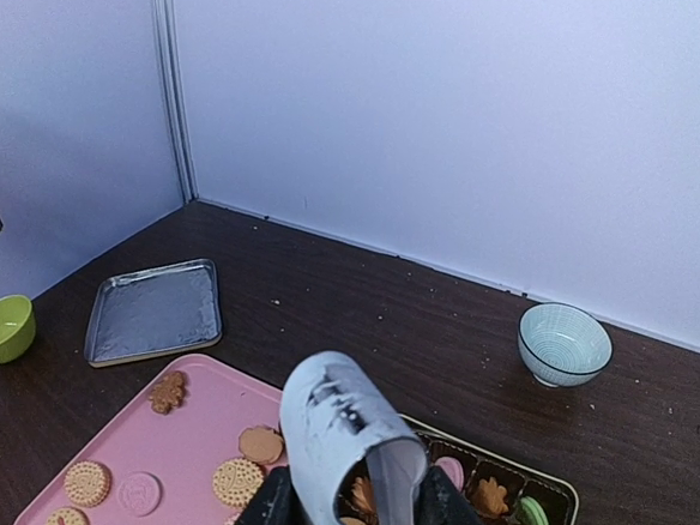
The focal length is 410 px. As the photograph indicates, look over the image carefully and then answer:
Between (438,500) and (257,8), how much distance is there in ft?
2.247

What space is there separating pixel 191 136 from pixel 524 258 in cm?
66.9

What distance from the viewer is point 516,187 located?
20.01 inches

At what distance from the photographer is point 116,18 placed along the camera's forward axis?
55.8 centimetres

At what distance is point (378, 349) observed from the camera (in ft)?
1.517

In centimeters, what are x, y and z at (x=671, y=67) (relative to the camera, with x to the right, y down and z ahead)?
(37.1, -22.6, 32.9)

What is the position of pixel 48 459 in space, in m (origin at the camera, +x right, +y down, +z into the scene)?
(-0.314, 0.204, 0.307)

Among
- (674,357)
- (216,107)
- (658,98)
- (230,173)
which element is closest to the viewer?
(658,98)

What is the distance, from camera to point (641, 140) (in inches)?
15.35

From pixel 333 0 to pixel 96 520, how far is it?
67.6cm

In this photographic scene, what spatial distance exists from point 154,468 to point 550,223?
55.1 cm

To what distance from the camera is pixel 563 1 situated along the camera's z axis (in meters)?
0.360

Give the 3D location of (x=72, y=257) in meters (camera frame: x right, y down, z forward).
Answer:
(-0.511, -0.011, 0.631)

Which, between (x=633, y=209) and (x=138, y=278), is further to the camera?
(x=138, y=278)

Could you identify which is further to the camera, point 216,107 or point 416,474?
point 216,107

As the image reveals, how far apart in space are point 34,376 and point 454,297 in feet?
1.876

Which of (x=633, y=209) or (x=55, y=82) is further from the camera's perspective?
(x=55, y=82)

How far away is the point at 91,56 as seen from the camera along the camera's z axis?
1.795 feet

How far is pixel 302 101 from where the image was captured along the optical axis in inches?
23.85

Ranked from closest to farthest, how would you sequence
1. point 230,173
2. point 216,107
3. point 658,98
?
1. point 658,98
2. point 216,107
3. point 230,173

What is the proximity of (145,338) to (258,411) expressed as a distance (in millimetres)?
192

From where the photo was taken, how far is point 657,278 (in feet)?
1.482

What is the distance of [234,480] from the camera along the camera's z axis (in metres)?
0.309
